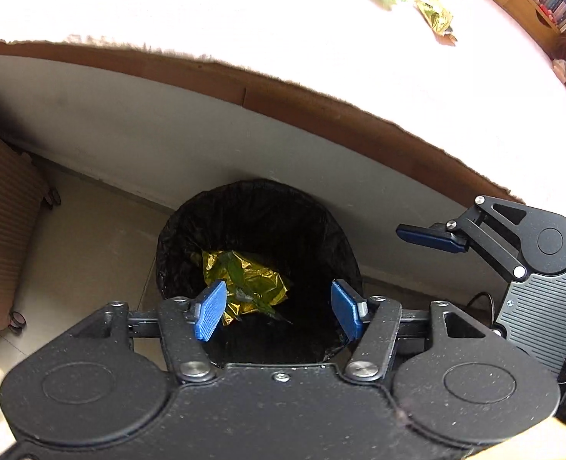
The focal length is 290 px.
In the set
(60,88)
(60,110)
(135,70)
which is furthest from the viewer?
(60,110)

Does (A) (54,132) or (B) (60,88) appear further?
(A) (54,132)

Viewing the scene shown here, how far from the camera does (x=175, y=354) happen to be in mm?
66

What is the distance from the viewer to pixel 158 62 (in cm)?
15.7

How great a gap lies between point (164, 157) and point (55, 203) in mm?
549

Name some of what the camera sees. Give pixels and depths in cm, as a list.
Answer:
- green wrapper (235, 272): 50.9 cm
- black liner (190, 228): 41.3 cm
- gold wrapper (256, 282): 52.2 cm
- cloth-covered table (321, 51): 17.6 cm

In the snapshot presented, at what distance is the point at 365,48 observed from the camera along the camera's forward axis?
0.615 feet

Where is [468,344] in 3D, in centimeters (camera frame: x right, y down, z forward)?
(5.2, 3.2, 6.3)

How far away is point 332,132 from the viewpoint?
0.664ft

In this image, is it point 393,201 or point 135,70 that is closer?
point 135,70

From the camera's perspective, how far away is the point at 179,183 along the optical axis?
531 mm

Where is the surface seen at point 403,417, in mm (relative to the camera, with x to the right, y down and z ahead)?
(24, 38, 45)

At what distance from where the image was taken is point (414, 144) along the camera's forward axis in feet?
0.608

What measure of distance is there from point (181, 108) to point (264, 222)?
0.840 ft

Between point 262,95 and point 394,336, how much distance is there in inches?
6.48

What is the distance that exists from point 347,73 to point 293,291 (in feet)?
1.422

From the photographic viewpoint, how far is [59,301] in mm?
634

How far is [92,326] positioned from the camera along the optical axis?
7.5 cm
